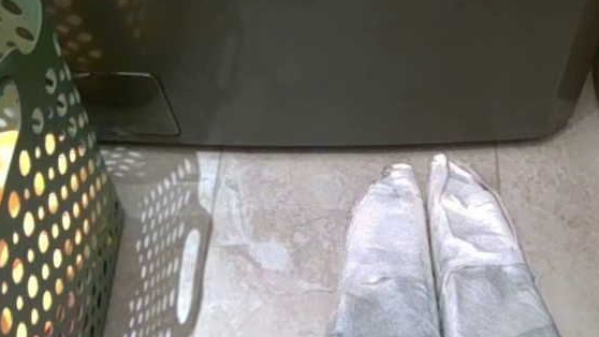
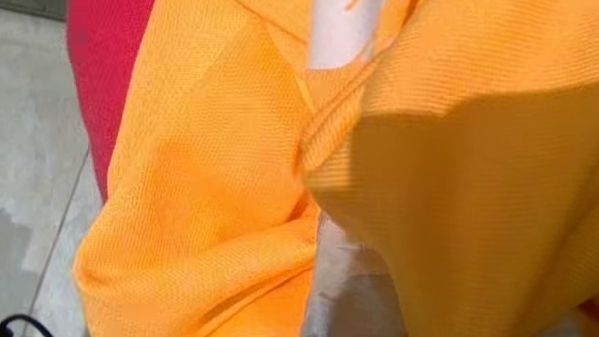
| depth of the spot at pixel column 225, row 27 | 12 centimeters |
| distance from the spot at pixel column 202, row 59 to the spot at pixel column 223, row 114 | 1 centimeter |
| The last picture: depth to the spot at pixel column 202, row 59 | 12 centimeters |
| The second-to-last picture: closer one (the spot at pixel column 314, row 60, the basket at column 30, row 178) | the basket at column 30, row 178 |
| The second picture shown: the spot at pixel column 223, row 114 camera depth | 12 centimeters |
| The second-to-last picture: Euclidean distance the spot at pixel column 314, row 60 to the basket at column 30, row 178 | 29 centimeters |
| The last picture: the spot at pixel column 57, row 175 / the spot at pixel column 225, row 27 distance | 79 centimeters |
